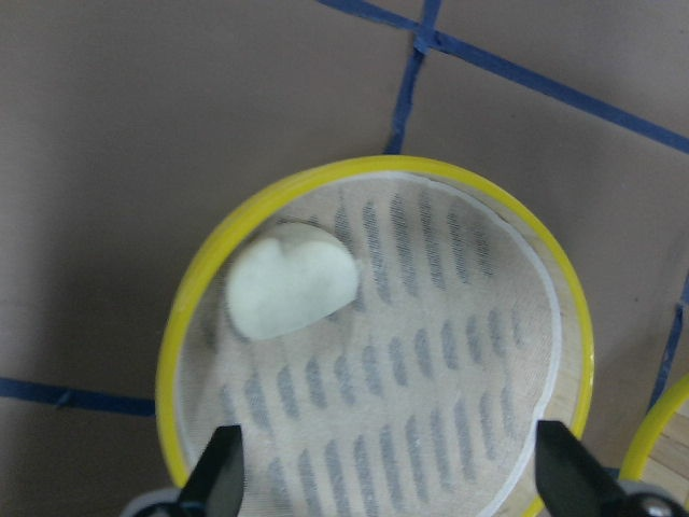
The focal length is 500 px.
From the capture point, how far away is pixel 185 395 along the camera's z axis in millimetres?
237

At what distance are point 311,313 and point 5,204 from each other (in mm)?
157

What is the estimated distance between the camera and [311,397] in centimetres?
26.4

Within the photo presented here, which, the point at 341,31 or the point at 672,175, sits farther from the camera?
the point at 672,175

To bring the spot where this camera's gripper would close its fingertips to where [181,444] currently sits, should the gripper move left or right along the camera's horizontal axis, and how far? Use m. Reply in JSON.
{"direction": "left", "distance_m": 0.086}

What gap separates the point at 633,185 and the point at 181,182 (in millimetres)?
288

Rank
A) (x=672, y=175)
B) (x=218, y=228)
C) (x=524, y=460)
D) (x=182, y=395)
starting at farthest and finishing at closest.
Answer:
(x=672, y=175)
(x=524, y=460)
(x=218, y=228)
(x=182, y=395)

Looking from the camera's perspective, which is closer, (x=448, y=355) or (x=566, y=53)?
(x=448, y=355)

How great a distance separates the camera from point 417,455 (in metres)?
0.285

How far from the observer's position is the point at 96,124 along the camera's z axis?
24.6cm

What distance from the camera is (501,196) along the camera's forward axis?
0.802 ft

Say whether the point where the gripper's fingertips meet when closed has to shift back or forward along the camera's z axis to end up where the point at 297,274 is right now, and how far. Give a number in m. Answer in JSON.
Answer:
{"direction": "forward", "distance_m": 0.092}

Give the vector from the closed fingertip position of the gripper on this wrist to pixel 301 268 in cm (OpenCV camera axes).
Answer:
(-3.5, -5.3, 9.2)

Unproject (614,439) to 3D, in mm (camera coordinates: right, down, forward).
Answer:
(191, 129, 357)

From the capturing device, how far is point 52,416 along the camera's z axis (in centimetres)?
25.7

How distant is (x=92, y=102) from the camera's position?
0.802ft

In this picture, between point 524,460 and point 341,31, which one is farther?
point 524,460

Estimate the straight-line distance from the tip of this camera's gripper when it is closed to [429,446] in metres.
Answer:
0.140

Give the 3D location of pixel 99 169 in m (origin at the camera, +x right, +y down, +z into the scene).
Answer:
(-0.124, -0.045, 0.249)

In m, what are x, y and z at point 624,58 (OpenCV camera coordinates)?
(0.179, -0.130, 0.321)

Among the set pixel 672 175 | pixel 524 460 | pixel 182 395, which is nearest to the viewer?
pixel 182 395

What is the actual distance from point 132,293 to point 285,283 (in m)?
0.081

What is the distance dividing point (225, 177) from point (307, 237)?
0.057m

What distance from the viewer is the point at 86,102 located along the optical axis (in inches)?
9.59

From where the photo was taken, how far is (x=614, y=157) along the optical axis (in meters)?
0.328

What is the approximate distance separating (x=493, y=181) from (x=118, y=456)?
265mm

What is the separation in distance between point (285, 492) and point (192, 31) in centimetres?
24.2
